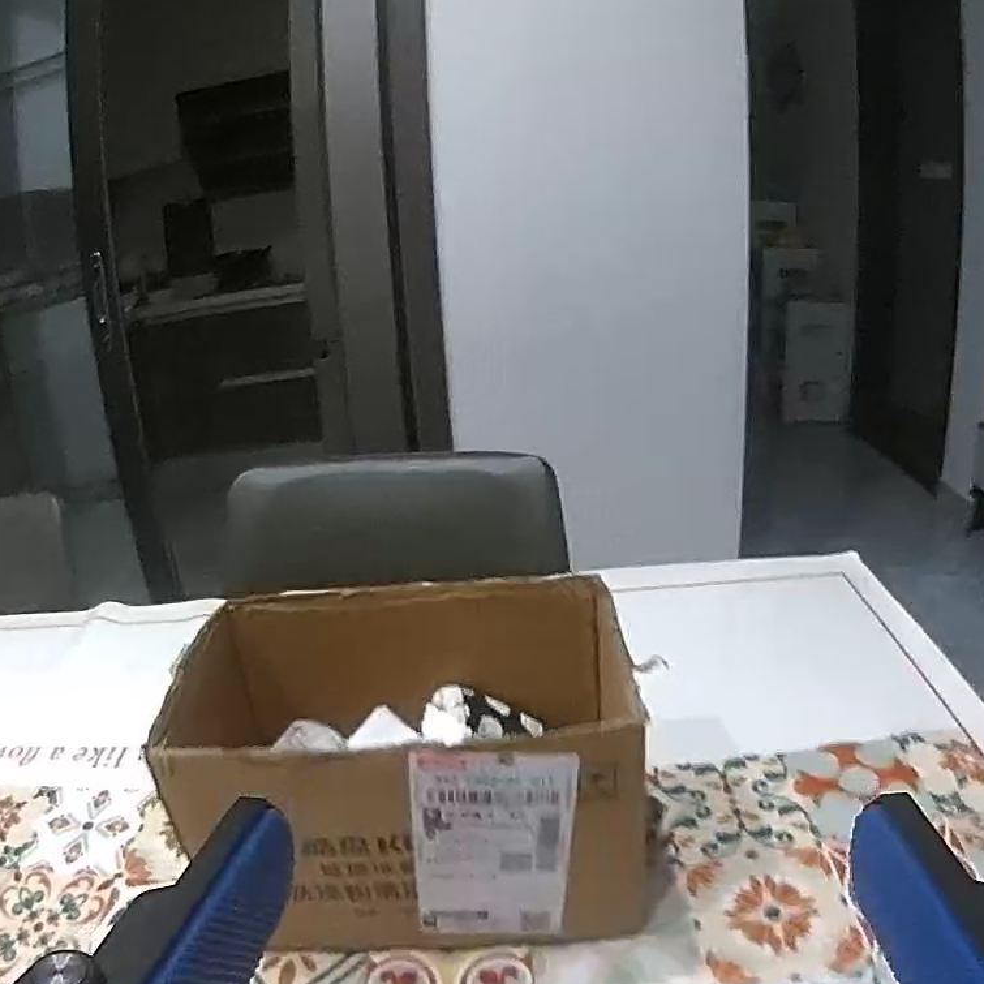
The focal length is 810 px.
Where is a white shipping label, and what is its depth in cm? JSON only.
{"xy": [489, 816], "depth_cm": 35.0}
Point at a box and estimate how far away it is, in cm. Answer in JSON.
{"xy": [424, 846], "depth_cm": 35.6}
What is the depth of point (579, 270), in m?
1.412
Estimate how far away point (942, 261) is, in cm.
256.5
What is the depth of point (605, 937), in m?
0.407
